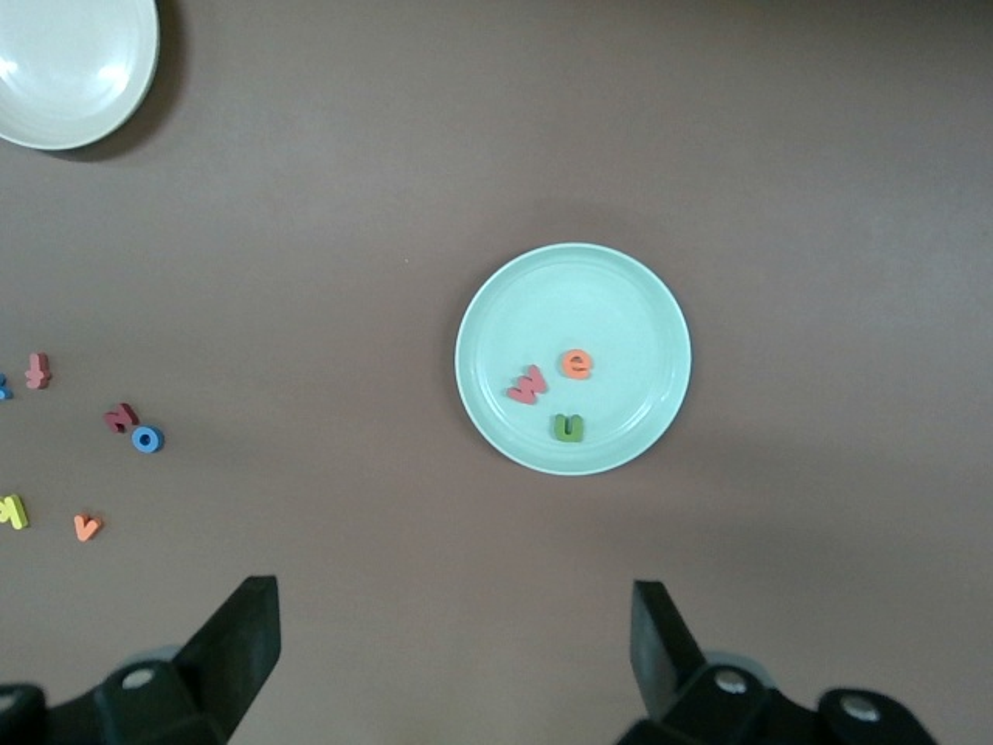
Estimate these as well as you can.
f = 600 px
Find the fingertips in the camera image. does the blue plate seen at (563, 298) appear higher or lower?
Higher.

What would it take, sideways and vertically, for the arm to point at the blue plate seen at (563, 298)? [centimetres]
Right: 6.9 cm, up: 8.4 cm.

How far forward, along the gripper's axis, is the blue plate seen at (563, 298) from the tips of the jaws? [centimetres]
Approximately 36.8 cm.

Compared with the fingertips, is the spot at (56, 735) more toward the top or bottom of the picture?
Bottom.

